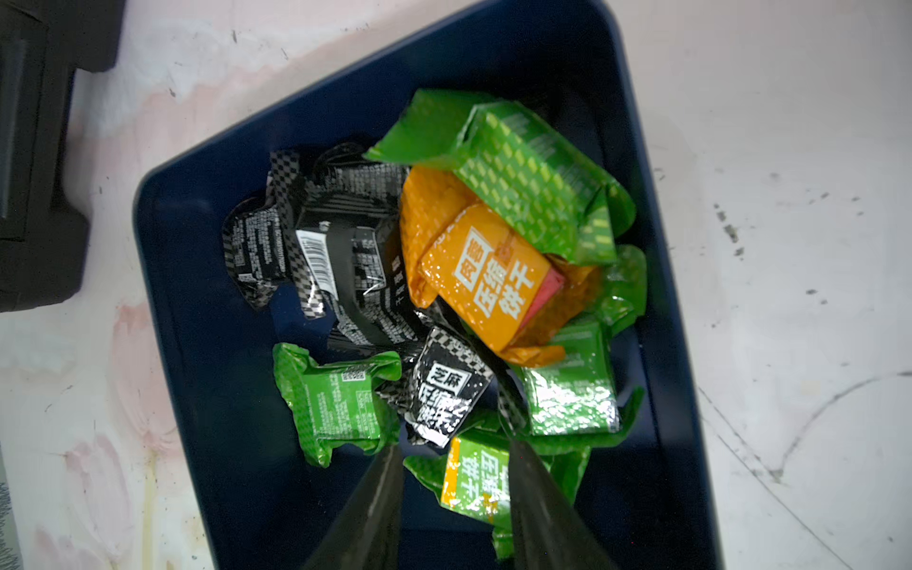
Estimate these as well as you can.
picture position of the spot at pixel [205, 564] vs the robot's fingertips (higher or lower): Lower.
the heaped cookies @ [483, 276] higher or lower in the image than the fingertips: Higher.
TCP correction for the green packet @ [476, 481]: Right 0.010 metres, then down 0.040 metres.
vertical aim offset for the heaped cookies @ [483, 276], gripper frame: Up 0.043 metres.
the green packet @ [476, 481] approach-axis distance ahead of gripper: 0.020 metres.
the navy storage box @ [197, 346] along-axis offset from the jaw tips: 0.052 metres.
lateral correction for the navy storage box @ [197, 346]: Left.
